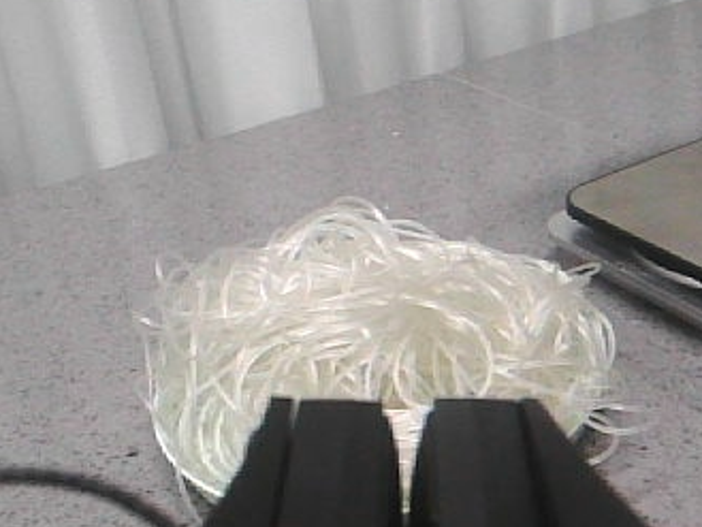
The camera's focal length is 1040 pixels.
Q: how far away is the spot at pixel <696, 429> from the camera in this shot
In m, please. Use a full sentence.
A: Along the camera's viewing axis, the spot at pixel <696, 429> is 0.394 m out.
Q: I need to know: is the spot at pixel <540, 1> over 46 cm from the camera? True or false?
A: True.
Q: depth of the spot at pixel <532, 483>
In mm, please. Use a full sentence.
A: Seen from the camera, the spot at pixel <532, 483> lies at a depth of 100 mm.
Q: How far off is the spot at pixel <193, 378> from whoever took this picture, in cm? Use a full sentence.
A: Relative to the camera, the spot at pixel <193, 378> sits at a depth of 38.9 cm.
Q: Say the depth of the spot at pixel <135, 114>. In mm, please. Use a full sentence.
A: The spot at pixel <135, 114> lies at roughly 758 mm from the camera.
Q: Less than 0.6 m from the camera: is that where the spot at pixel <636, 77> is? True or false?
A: False.
